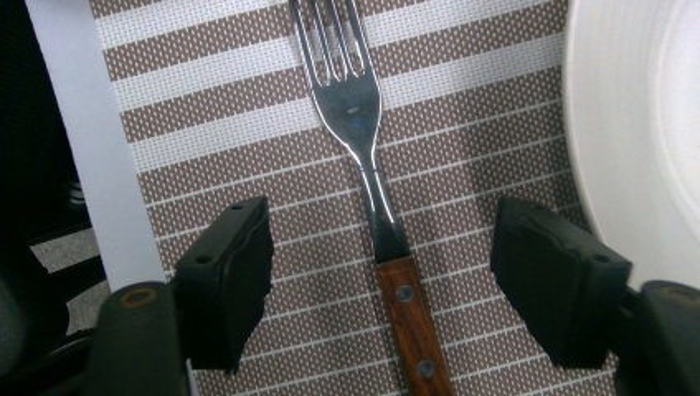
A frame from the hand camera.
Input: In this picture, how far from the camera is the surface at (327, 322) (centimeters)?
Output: 13.9 centimeters from the camera.
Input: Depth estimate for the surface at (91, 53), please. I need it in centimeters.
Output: Around 13.0 centimeters.
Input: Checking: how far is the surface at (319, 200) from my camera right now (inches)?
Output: Roughly 5.3 inches.
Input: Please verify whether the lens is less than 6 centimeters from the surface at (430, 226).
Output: no
